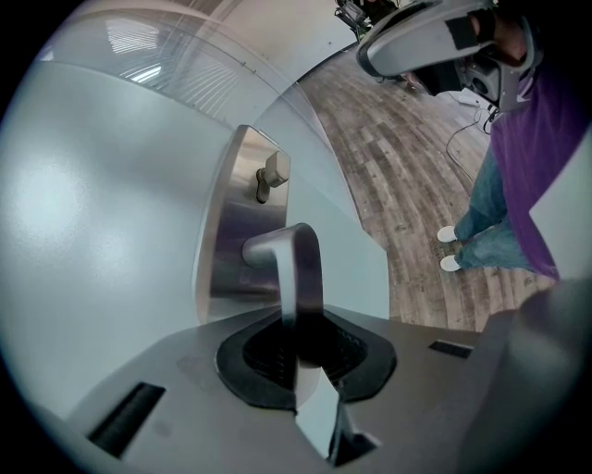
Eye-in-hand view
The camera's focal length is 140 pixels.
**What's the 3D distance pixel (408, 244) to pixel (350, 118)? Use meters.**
1.28 m

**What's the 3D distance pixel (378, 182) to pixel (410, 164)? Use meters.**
0.21 m

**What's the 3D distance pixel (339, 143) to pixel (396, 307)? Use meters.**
1.20 m

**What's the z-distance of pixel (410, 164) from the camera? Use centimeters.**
58 cm

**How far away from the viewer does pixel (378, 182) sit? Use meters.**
0.67 m

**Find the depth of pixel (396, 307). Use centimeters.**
44 cm

